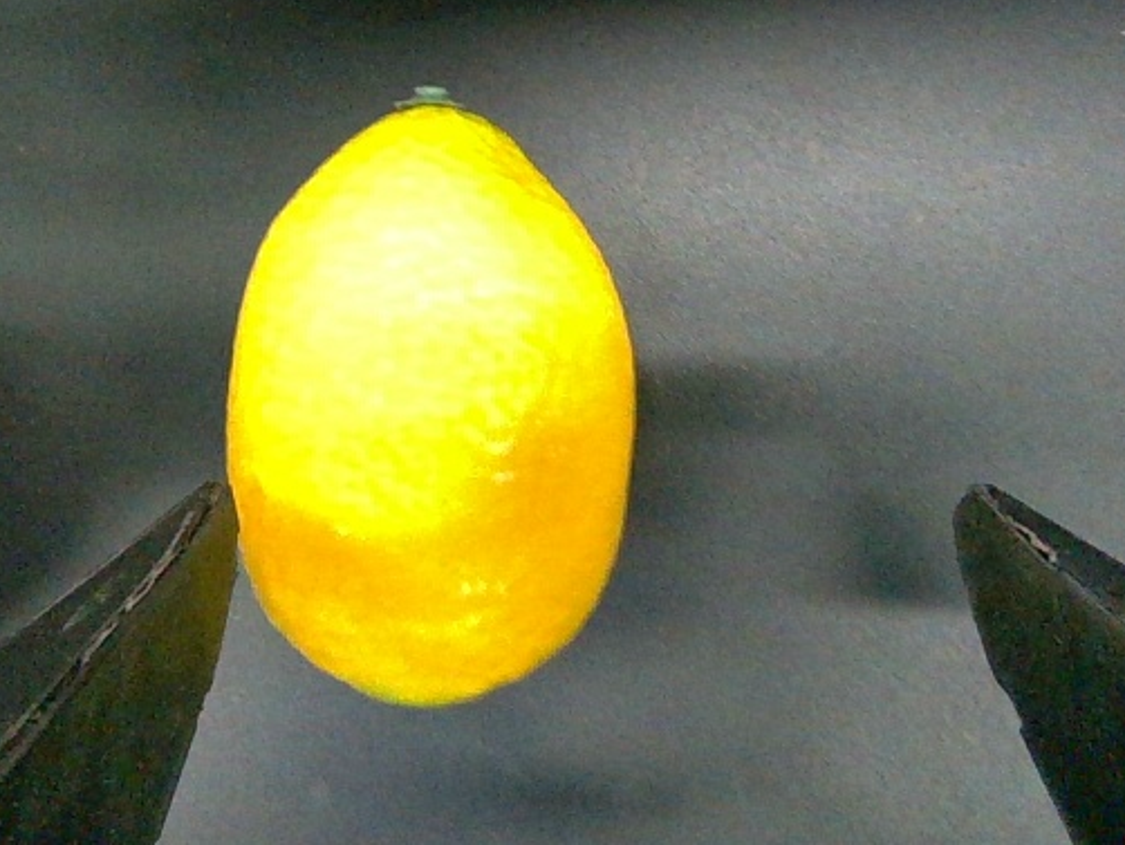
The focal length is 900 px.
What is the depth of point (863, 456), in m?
0.14
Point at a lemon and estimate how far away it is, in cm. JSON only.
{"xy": [431, 373], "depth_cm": 10.1}
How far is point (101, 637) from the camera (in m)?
0.07
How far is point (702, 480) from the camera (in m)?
0.14
